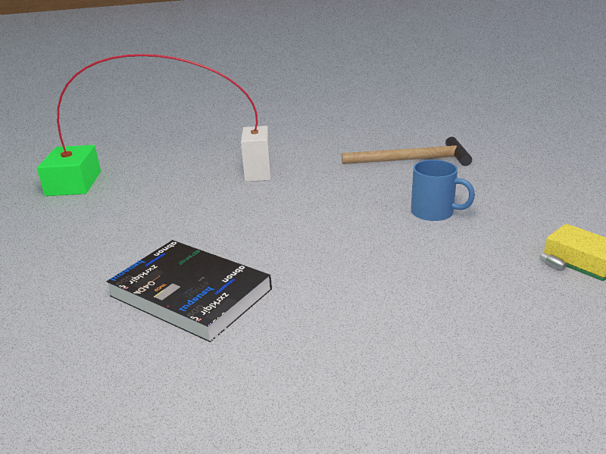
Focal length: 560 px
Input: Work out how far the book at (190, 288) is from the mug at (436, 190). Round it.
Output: about 18 in
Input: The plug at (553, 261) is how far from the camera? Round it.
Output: about 34 in
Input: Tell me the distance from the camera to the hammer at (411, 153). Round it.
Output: about 49 in
